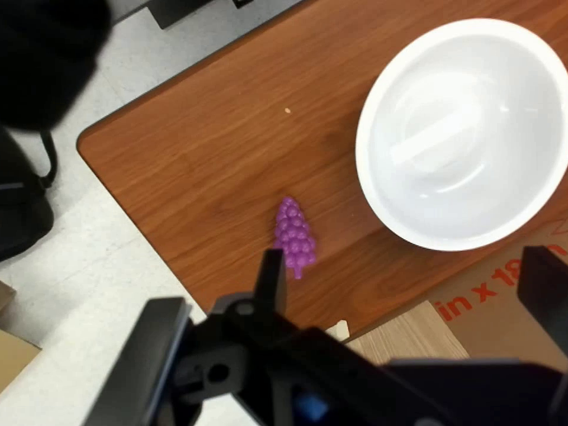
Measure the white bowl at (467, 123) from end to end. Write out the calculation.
Physical size ≈ 20.0 cm
Edges: (381, 219), (551, 48)
Size in the image = √((551 − 381)² + (219 − 48)²) = 241 px
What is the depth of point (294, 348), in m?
0.090
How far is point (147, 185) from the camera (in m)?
0.419
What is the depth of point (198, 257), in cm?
45.1
